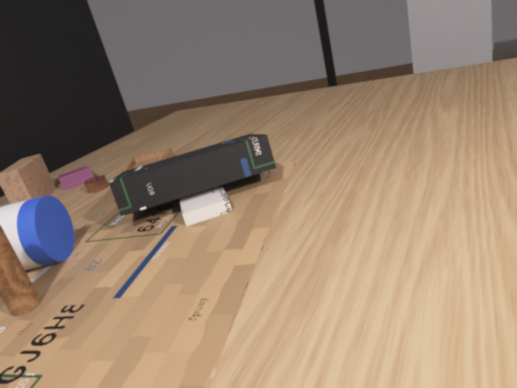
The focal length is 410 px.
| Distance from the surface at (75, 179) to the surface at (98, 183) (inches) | 2.8 inches |
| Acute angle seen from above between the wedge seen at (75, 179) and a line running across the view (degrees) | 61 degrees |
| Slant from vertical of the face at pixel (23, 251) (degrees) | 5 degrees |
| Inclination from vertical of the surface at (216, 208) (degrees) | 1 degree |
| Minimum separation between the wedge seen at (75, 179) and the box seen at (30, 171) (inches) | 0.3 inches |
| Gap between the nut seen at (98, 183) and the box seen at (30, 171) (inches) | 2.5 inches |
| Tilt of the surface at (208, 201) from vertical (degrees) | 89 degrees |
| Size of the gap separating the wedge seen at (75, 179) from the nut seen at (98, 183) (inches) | 1.6 inches |
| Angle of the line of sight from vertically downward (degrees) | 68 degrees |
